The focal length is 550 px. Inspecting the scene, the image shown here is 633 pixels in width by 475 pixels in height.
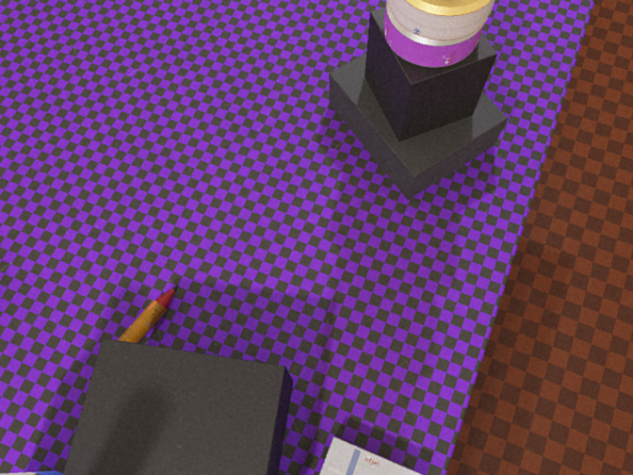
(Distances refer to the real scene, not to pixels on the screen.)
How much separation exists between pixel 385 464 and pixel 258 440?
126mm

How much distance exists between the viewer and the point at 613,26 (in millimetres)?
1680

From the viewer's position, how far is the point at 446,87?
501 mm

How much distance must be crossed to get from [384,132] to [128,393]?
1.132ft

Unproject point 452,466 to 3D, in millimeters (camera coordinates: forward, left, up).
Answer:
(1242, -306, -514)

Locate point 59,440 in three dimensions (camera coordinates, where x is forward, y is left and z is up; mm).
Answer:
(519, 242, -191)

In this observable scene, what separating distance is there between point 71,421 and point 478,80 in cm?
50.1

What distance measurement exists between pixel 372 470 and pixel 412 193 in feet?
0.911

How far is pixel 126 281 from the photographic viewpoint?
1.888 feet

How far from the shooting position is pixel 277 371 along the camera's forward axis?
440 millimetres

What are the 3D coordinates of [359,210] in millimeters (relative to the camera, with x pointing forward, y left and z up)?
(598, -46, 29)

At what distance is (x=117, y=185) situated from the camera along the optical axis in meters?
0.618

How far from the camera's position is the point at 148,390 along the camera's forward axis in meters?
0.437

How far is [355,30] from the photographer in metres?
0.688

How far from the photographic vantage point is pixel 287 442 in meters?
0.513

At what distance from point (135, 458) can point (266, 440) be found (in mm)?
100

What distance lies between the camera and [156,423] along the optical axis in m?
0.428

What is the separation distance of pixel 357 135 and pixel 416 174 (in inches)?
4.19
